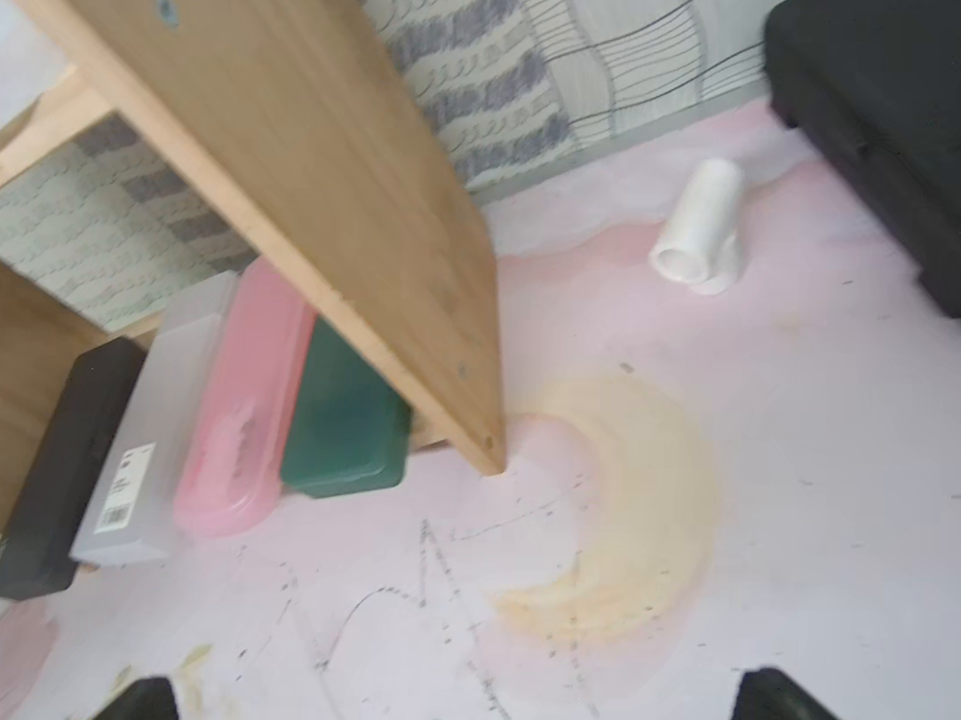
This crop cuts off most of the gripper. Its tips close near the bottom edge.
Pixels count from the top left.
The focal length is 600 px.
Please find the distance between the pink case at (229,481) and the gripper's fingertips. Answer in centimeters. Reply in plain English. Distance from the fingertips to the pink case at (229,481): 30.0 centimetres.
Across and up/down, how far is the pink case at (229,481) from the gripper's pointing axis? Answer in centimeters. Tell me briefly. Move the gripper 13.5 centimetres left and 13.4 centimetres down.
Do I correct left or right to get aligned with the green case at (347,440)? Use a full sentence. From the hand's current position, the green case at (347,440) is to the left.
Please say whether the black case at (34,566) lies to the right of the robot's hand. Nope
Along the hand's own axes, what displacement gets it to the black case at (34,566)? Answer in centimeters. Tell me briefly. Go 28.6 centimetres left, 21.0 centimetres down and 24.3 centimetres forward.
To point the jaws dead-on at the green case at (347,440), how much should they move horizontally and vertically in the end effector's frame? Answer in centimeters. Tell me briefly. You'd move 5.7 centimetres left and 9.1 centimetres down.
